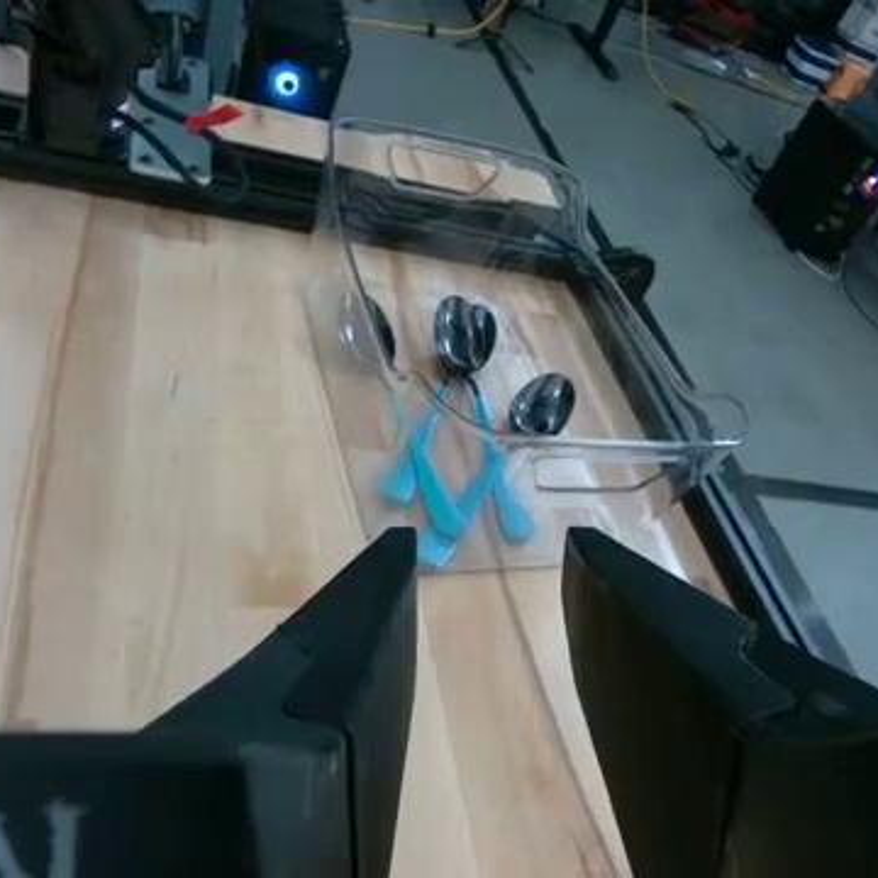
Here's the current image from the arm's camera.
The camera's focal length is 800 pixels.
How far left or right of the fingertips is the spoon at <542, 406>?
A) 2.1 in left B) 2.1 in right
B)
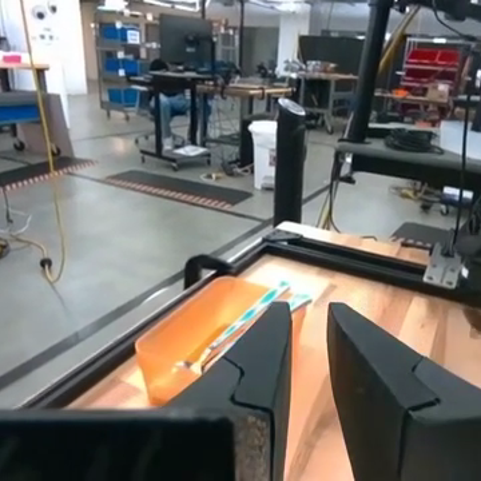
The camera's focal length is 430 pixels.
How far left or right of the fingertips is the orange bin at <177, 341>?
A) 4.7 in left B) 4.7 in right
A)
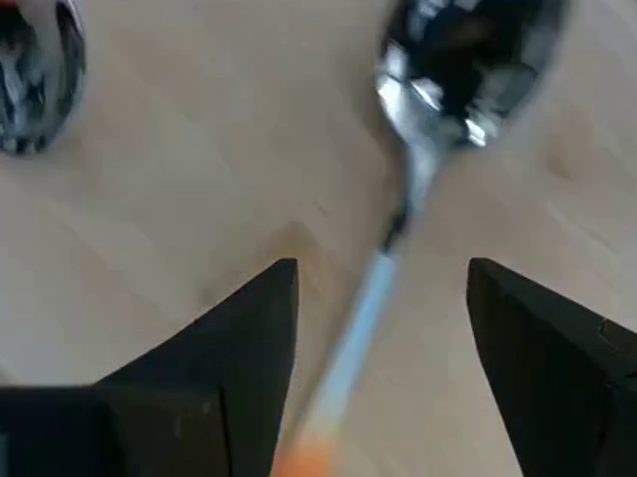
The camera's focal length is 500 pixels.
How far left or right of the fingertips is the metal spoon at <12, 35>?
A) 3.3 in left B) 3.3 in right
A)
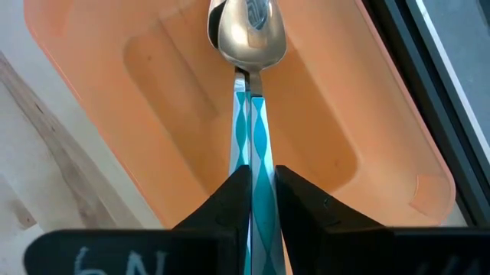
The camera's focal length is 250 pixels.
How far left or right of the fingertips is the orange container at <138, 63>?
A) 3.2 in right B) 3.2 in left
B)
